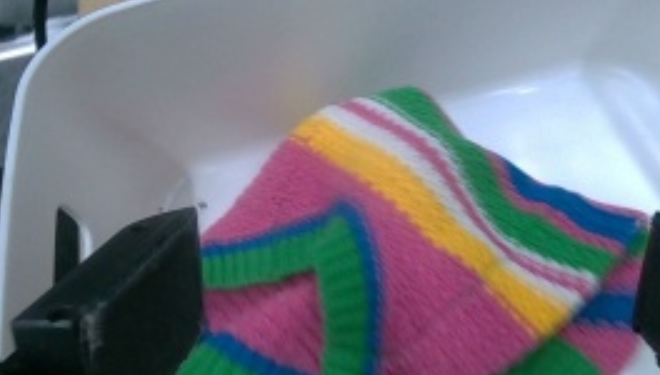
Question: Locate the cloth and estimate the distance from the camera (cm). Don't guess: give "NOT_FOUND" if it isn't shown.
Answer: (423, 276), 18 centimeters

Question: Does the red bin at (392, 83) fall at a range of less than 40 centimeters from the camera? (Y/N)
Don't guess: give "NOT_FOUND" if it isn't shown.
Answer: NOT_FOUND

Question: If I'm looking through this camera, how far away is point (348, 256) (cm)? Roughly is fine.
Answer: 19 centimeters

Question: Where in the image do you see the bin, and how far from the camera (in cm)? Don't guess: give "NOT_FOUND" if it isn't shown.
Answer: (536, 26), 26 centimeters

